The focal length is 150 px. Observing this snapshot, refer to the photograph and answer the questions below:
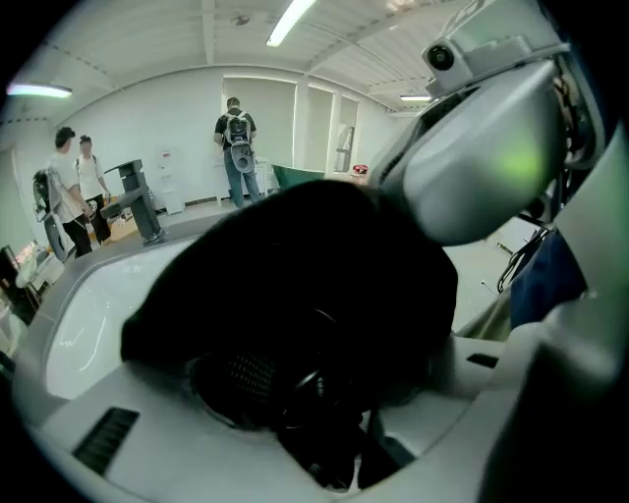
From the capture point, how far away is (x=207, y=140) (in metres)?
2.111

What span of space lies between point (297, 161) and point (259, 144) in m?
0.992

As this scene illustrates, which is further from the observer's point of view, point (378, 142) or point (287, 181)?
point (378, 142)

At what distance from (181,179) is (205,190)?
21.83 inches

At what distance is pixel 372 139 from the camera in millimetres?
3709

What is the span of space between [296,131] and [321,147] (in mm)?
825

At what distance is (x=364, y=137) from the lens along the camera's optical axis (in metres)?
3.562

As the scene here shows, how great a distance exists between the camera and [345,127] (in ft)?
11.035

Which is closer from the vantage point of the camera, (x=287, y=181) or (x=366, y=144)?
(x=287, y=181)

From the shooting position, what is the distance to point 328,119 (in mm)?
3059

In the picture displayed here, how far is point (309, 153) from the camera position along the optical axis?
3387 millimetres

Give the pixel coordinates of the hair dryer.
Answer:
(309, 378)

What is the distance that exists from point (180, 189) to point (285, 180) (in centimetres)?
219.2

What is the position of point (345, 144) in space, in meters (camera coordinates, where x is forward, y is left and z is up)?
(3.692, -0.953, 2.977)

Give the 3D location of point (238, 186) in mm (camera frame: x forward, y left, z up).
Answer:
(2288, 1269, 1075)

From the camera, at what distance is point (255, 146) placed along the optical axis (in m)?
2.700

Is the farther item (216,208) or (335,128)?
(335,128)

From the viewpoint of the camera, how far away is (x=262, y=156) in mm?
2902
